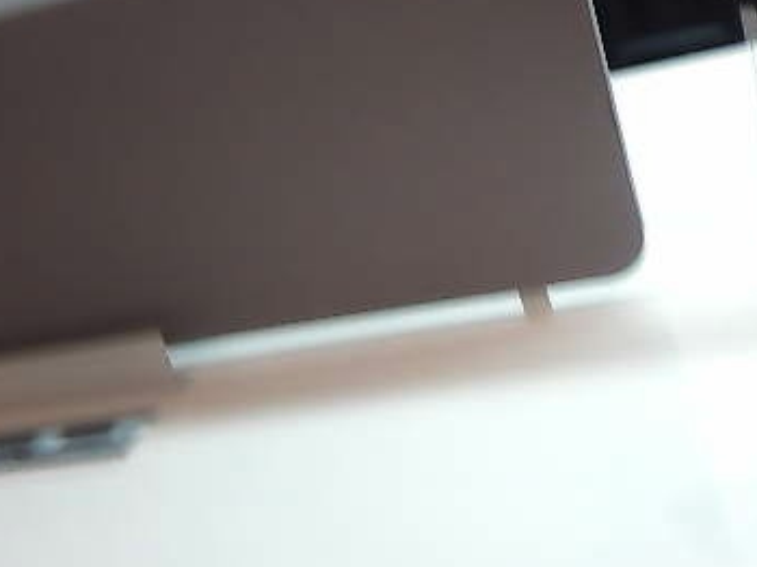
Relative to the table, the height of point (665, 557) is 0.000m.
